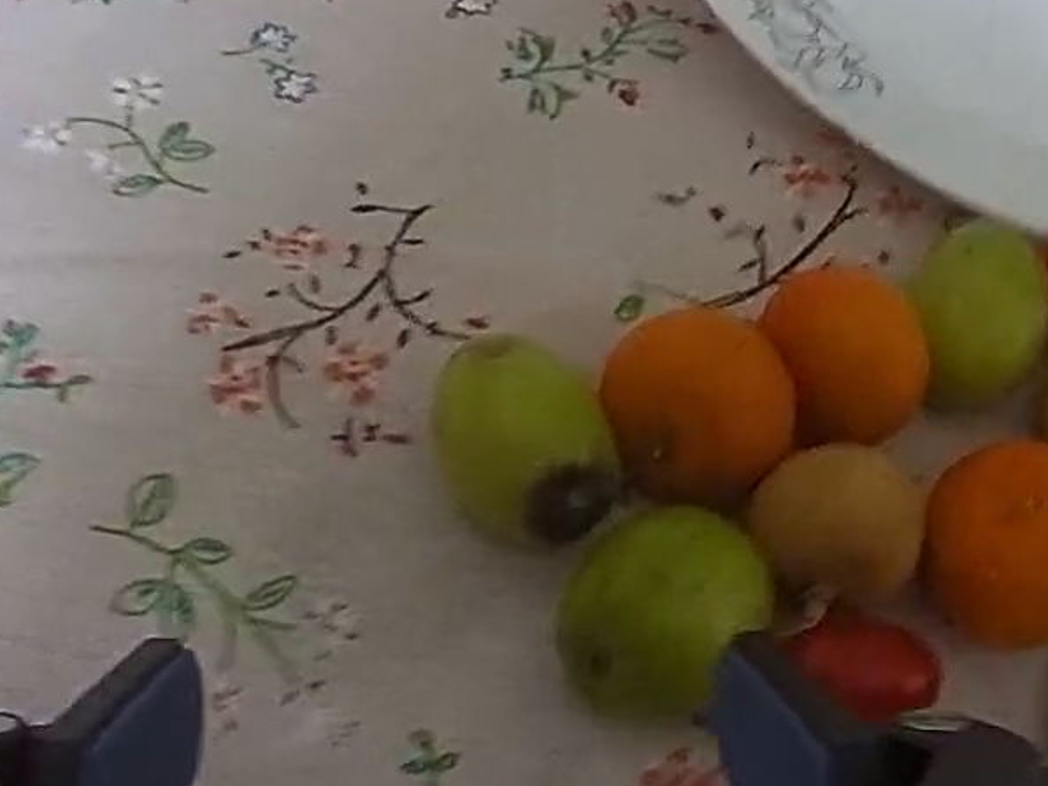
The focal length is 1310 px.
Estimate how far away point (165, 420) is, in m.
0.218
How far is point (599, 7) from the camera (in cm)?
28.7
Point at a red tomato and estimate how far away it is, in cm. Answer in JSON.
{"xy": [871, 658], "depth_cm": 18.5}
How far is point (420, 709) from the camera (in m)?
0.193
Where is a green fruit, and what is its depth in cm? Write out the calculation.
Location: (664, 611)
Endpoints: (583, 700), (728, 521)
Span in the image = √((728 − 583)² + (700 − 521)²) = 230 px
True span ≈ 3.3 cm
Depth = focal length × true span / span in the image = 1310 × 3.3 / 230 = 18.8 cm
